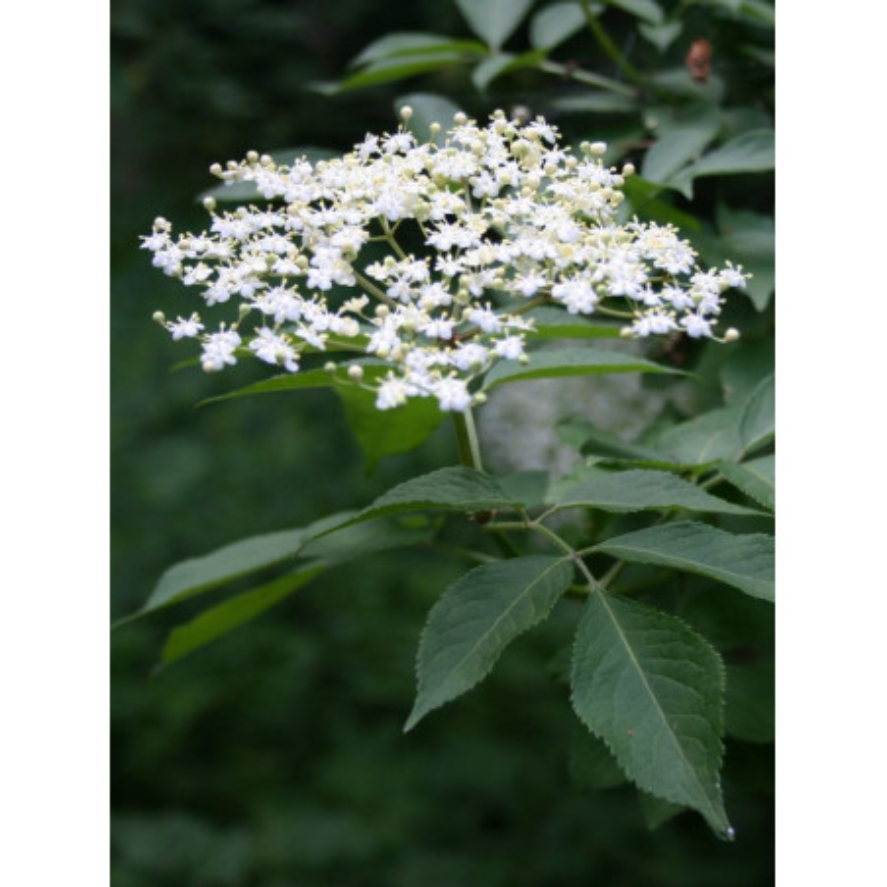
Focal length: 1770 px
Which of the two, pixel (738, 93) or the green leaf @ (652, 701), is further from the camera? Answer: The farther one is pixel (738, 93).
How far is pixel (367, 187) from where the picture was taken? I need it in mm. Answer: I'd say 491 mm.
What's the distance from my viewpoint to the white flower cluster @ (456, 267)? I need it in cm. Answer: Close to 47.0 cm.
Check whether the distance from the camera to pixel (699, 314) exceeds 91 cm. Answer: no
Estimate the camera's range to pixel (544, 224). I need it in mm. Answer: Close to 482 mm.
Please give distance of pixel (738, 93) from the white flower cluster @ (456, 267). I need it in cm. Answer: Just about 23.5 cm.
